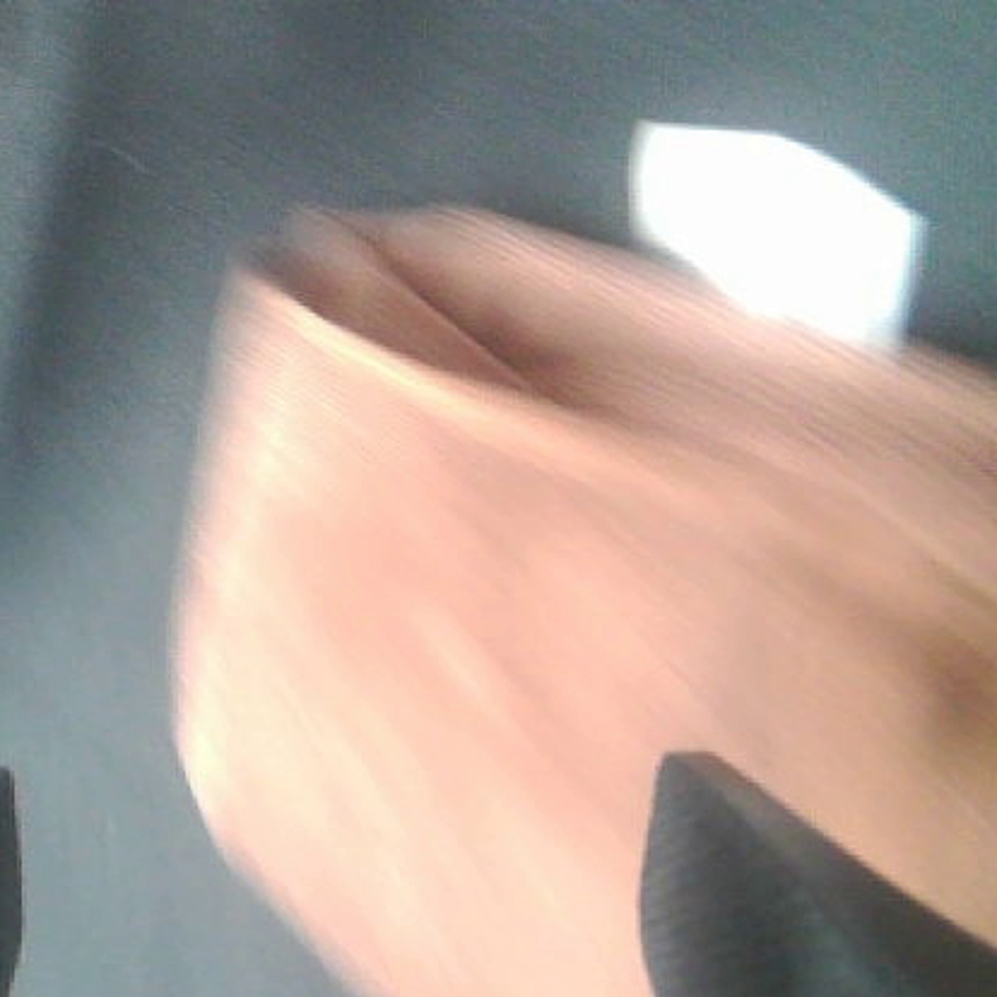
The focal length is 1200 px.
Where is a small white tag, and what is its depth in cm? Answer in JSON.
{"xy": [786, 229], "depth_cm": 19.9}
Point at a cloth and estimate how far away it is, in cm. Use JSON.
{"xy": [550, 518], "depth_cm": 22.7}
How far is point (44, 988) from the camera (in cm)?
32.4
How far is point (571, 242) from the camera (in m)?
0.226
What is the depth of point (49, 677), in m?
0.332
